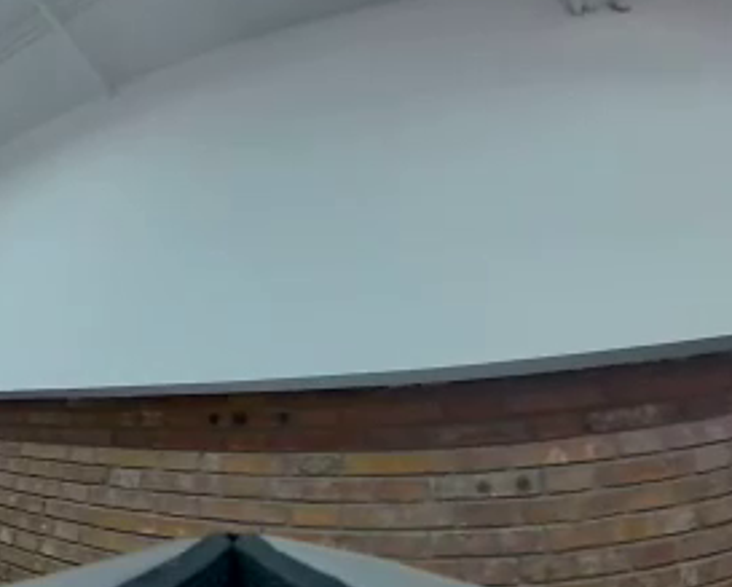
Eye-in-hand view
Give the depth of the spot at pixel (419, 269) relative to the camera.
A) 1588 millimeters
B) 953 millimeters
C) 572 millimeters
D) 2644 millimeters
B

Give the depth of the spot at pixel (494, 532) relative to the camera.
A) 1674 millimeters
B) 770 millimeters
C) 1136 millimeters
B

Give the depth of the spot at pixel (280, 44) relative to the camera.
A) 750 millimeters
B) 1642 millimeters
B

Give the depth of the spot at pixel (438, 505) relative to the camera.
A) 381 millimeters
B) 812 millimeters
B

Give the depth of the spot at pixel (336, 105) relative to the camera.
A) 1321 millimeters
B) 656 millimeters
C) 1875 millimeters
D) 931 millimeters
A

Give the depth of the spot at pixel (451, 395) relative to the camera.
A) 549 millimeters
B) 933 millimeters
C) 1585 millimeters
B

